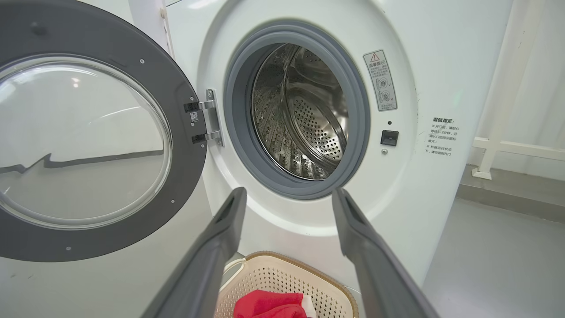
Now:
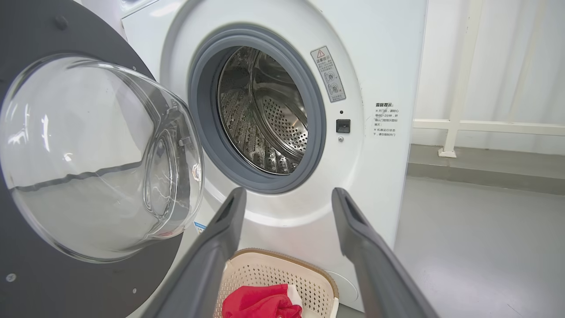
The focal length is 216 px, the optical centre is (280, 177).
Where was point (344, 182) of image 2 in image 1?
[382, 198]
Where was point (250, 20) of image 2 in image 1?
[301, 17]
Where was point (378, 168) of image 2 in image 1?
[424, 187]
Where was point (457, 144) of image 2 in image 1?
[493, 165]
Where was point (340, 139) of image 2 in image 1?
[384, 152]
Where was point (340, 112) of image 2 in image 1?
[388, 122]
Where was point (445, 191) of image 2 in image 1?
[476, 215]
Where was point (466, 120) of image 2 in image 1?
[507, 141]
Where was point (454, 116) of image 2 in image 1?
[494, 136]
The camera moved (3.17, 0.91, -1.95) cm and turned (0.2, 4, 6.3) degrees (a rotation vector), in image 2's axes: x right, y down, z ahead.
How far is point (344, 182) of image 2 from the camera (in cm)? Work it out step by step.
In image 1: (382, 198)
Lens distortion: small
With the camera's turn undone = (382, 198) rotated by (-0.2, -4, -6.3) degrees = (366, 188)
Parallax in x = 366 - 344 = 22 px
Pixels from centre = 366 - 280 = 86 px
Depth = (focal length * move right - pixels from centre * move ahead) / parallax = (216 * 3.17 - 86 * (-1.95)) / 22 = (684.72 - (-167.7)) / 22 = 852.42 / 22 = 38.7 cm
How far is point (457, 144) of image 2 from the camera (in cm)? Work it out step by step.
In image 1: (493, 165)
Lens distortion: too large to triangulate
Estimated depth ~ 115.7 cm
